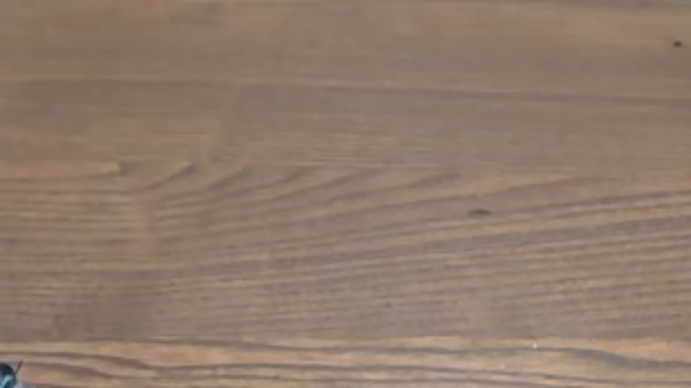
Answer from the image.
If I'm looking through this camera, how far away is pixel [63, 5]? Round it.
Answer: 55 centimetres
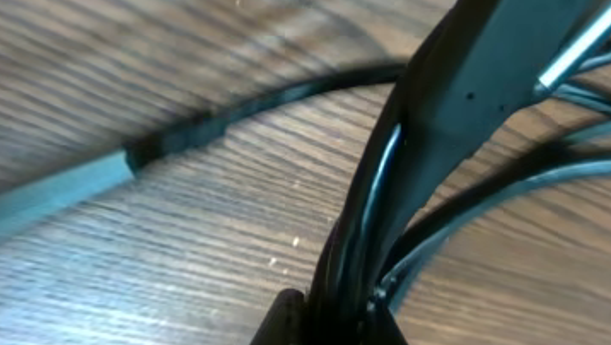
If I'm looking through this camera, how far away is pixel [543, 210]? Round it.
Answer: 24 centimetres
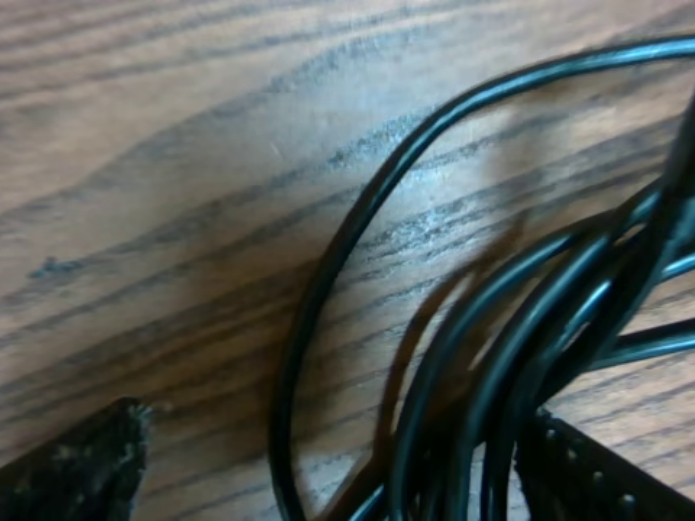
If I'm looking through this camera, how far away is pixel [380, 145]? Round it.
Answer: 10 centimetres
